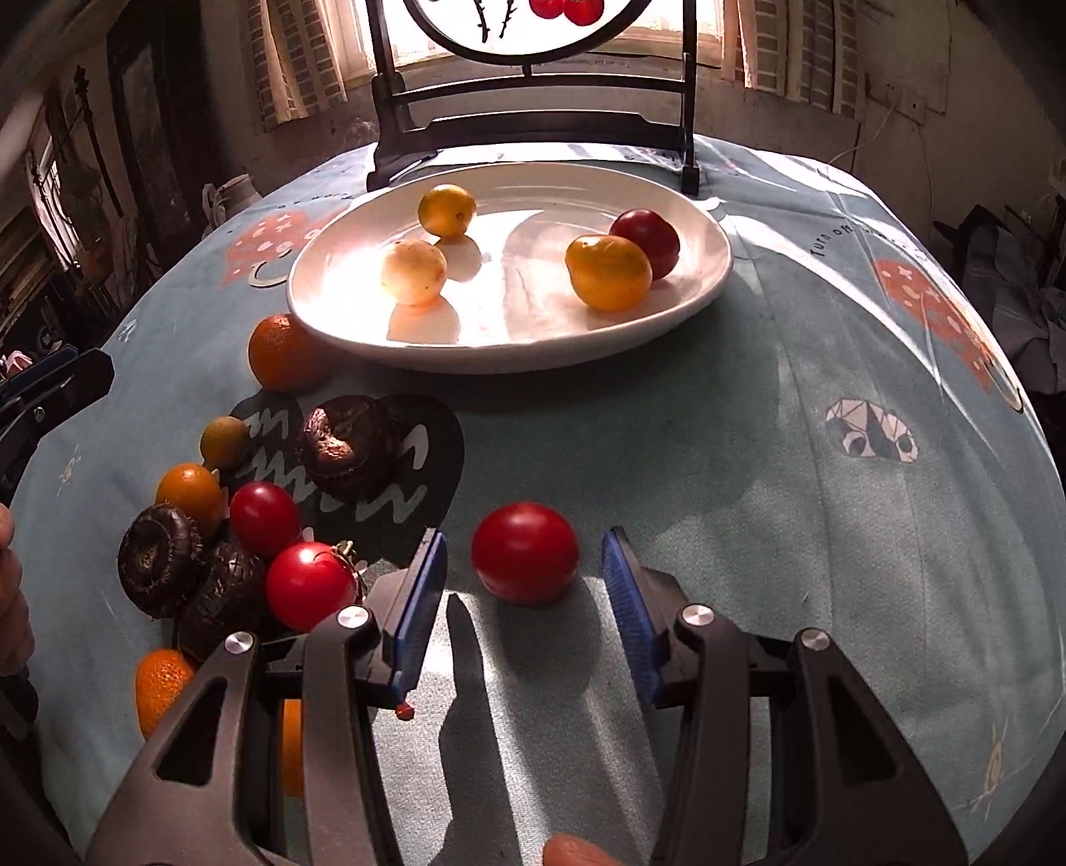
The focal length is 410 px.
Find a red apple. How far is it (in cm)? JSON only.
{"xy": [641, 226], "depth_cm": 18.4}
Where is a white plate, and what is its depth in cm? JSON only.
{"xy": [508, 311], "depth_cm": 19.6}
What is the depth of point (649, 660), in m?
0.07
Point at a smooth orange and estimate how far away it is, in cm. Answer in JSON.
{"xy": [286, 359], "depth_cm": 16.7}
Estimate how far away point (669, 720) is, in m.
0.09
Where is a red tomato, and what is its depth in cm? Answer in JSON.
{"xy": [524, 548], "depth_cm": 10.7}
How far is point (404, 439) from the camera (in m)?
0.16
